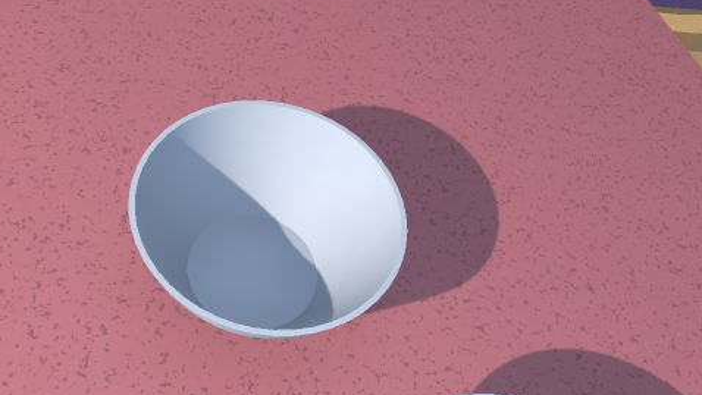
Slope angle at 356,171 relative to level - 67°
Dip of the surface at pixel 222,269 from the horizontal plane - 0°
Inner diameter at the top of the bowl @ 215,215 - 114 mm
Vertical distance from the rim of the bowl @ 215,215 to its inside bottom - 55 mm
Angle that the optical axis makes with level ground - 52°
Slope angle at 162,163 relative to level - 68°
